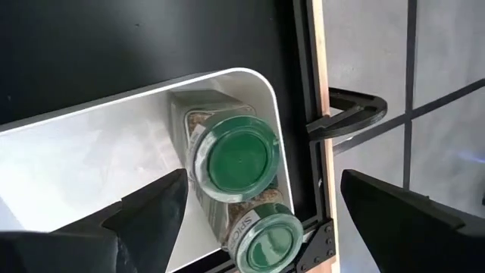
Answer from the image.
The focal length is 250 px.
Measured across, the green-lidded jar at pixel (233, 152) comes to 4.5 cm.
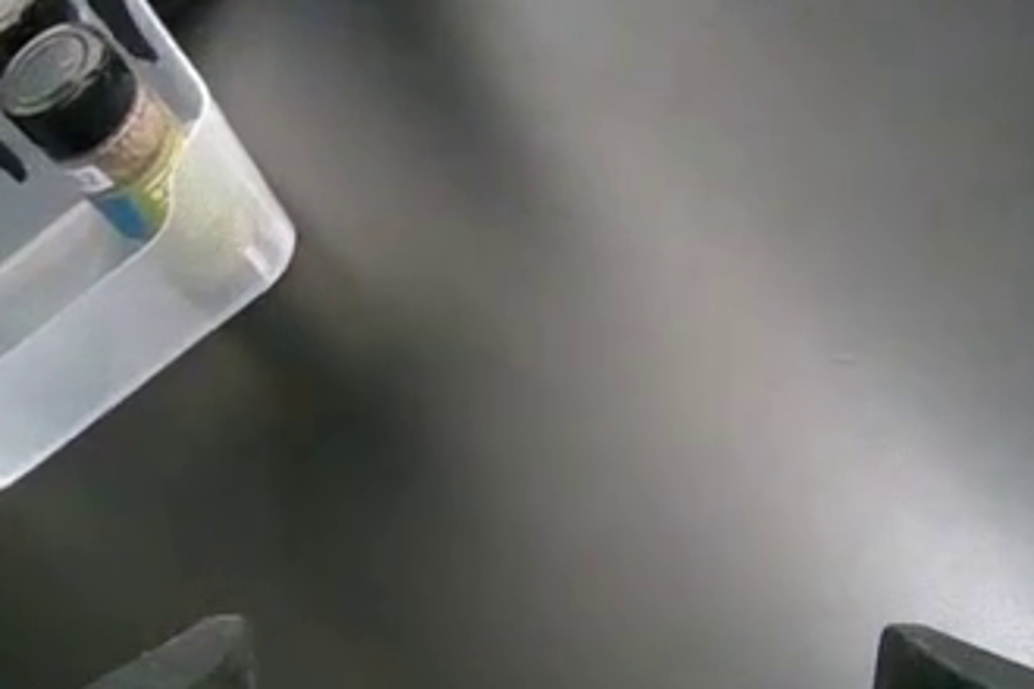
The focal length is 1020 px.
Measured across, the dark lid at pixel (70, 79) comes to 4.5 cm.
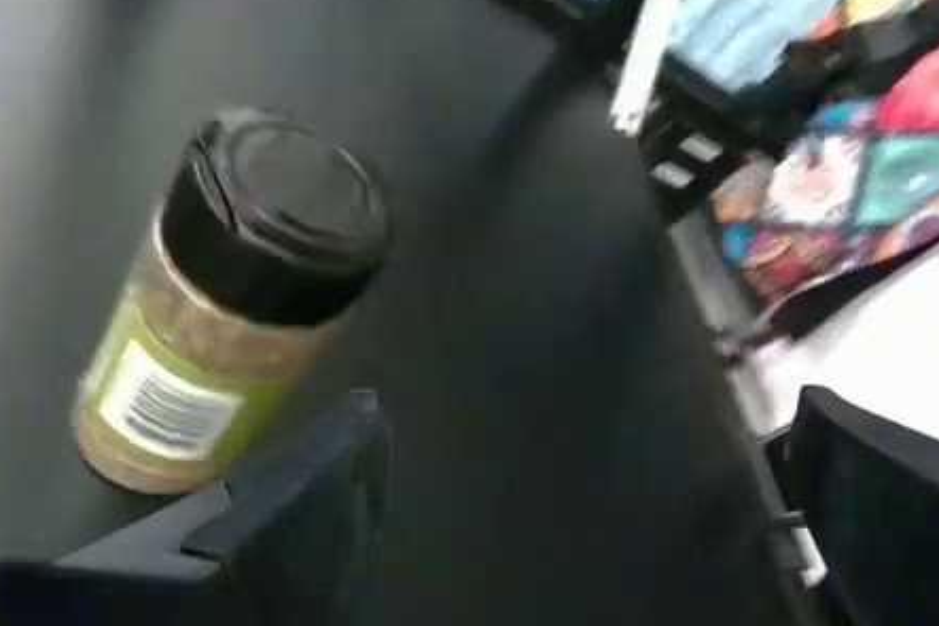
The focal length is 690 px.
Measured across, the spice jar comes to 4.3 cm.
